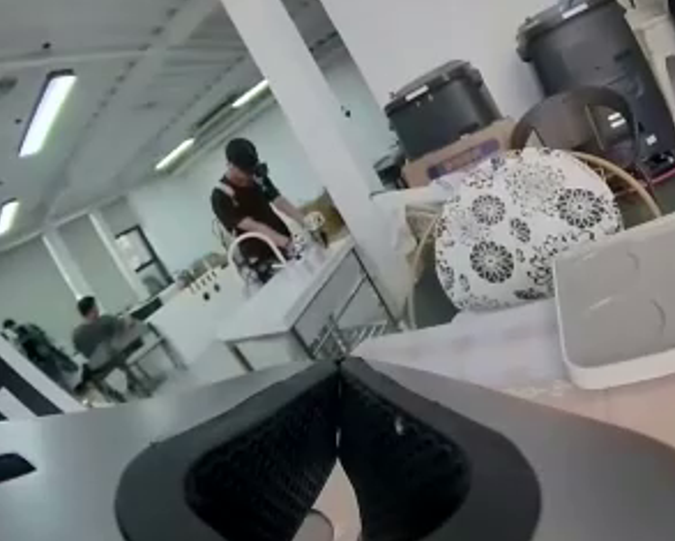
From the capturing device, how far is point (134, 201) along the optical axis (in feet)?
17.620

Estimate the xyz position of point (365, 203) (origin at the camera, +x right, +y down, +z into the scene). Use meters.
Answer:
(0.153, -0.360, 1.866)

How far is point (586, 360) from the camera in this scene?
0.921ft

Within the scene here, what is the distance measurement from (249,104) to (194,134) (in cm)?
89.6

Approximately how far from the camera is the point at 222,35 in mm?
2795

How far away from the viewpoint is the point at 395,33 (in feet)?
6.743

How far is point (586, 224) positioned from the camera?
22.71 inches

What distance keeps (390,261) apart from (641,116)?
59.31 inches

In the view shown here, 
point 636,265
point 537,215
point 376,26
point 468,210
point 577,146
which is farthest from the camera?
point 376,26

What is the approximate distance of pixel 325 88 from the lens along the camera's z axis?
1.785 m

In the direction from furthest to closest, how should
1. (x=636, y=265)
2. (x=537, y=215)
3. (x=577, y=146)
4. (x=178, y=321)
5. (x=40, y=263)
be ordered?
(x=40, y=263)
(x=178, y=321)
(x=577, y=146)
(x=537, y=215)
(x=636, y=265)

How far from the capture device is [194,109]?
416.5 cm

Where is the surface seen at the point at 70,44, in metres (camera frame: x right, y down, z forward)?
(-1.884, -1.467, 1.718)

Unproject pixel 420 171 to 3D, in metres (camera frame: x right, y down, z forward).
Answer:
(0.414, -0.480, 1.641)

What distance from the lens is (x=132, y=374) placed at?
11.626 ft

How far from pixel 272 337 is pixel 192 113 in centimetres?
409.4

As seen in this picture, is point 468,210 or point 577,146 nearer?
point 468,210

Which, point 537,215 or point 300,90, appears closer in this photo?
point 537,215

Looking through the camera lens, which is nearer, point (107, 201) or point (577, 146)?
point (577, 146)

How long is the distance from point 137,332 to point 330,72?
395.5 cm

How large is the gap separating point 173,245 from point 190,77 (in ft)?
10.284

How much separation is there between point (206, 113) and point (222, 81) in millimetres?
573

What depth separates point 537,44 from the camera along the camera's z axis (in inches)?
51.07
